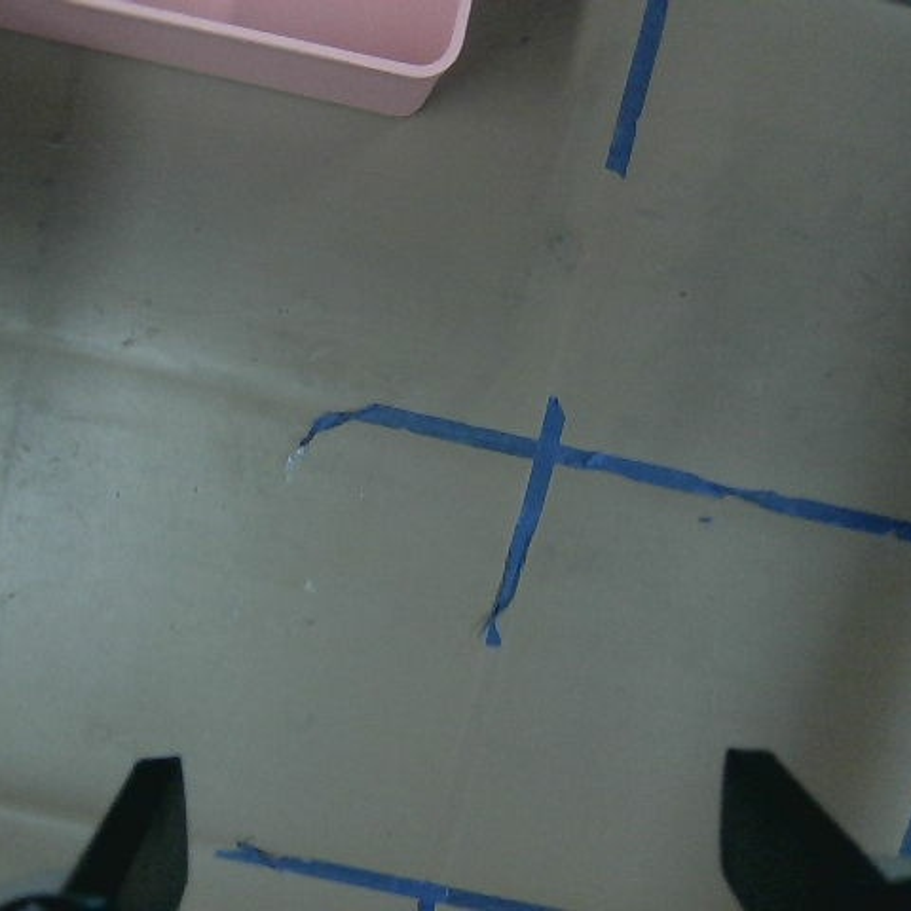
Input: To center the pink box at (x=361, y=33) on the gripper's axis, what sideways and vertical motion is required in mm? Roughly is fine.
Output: left by 23 and up by 221
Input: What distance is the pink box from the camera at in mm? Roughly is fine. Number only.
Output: 398
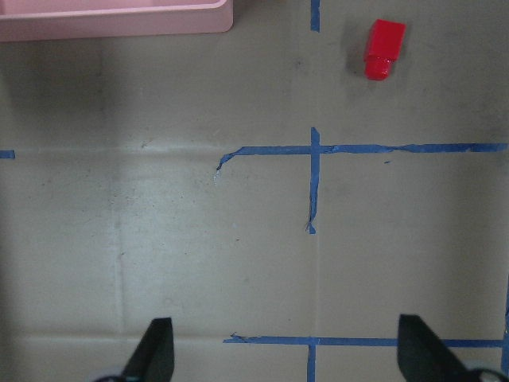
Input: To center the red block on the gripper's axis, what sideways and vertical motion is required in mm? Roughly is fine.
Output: right by 124 and up by 194
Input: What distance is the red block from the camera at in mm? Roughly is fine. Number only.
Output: 387
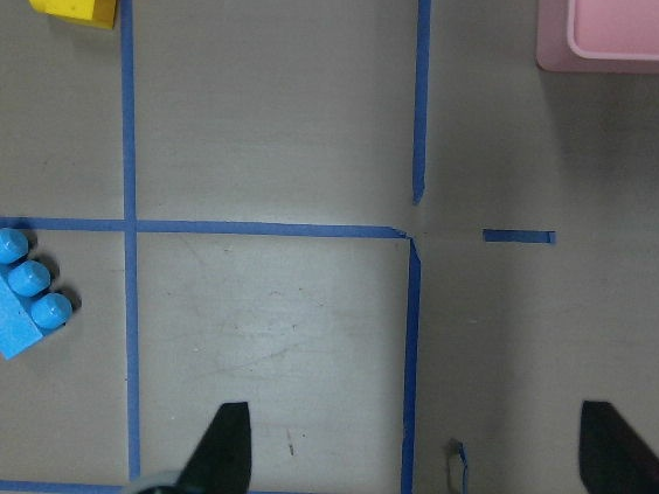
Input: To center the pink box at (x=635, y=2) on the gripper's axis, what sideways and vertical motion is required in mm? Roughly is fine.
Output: right by 190 and up by 195
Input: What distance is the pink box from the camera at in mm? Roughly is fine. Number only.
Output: 428
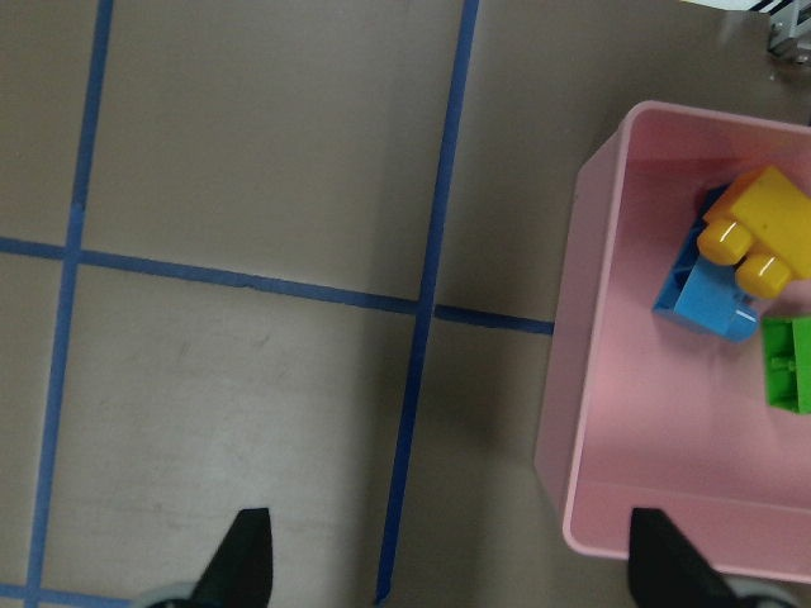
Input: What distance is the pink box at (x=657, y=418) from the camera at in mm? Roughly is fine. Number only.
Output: 410
